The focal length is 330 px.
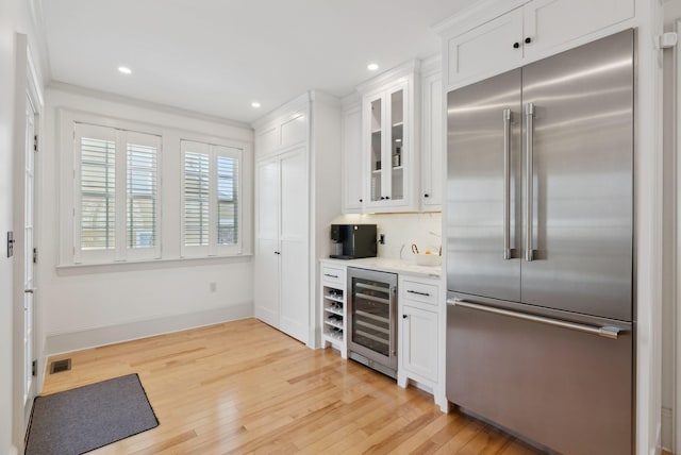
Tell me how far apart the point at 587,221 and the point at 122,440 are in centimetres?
299

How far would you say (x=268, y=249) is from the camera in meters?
4.45

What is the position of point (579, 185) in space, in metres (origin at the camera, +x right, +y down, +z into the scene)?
(1.24, -0.22, 1.74)

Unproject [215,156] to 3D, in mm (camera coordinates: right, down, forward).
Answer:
(-1679, -950, 4492)

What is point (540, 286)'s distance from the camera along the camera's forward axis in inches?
74.7

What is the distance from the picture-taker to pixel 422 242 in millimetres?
3334

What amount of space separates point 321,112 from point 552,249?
267 cm

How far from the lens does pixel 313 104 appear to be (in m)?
3.62

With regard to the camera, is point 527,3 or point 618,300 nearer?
point 618,300

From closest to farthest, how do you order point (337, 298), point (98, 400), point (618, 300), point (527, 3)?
point (618, 300) < point (527, 3) < point (98, 400) < point (337, 298)

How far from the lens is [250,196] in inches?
189

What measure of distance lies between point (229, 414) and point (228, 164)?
3.23 meters

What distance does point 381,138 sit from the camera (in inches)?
127

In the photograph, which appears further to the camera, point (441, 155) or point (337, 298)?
point (337, 298)

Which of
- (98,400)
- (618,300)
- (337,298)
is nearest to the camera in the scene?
(618,300)

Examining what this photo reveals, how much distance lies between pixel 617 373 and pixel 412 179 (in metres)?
1.88

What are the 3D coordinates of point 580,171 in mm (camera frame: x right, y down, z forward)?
(1250, -291, 1742)

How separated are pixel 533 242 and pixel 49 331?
4448 millimetres

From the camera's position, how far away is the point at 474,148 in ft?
7.30

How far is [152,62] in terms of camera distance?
2980 millimetres

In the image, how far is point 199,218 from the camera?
4.36 meters

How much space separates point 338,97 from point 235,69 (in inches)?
45.7

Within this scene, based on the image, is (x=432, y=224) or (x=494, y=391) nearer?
(x=494, y=391)
